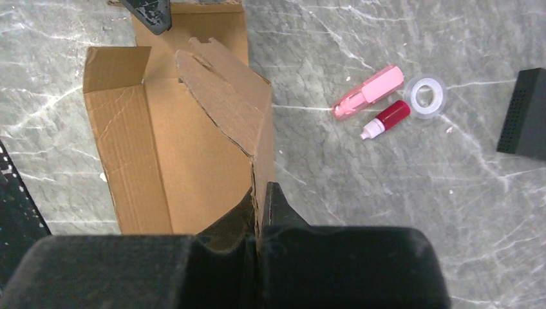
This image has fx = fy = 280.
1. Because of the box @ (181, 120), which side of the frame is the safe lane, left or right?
right
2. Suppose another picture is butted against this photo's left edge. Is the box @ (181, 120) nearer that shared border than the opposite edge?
yes
